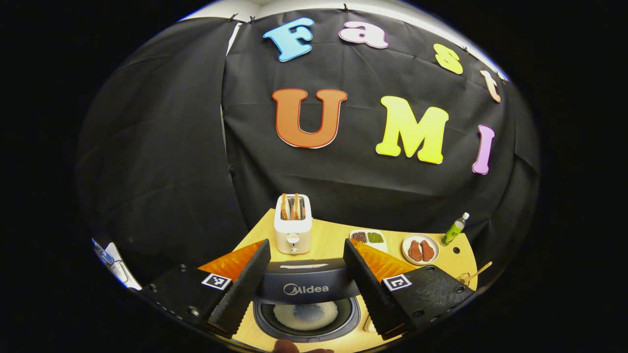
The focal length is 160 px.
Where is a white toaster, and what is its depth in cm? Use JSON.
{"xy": [293, 224], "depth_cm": 42.2}
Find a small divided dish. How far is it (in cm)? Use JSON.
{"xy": [367, 237], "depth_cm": 55.6}
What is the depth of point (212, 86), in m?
0.49
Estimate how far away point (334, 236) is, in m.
0.57
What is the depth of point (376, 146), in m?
0.59
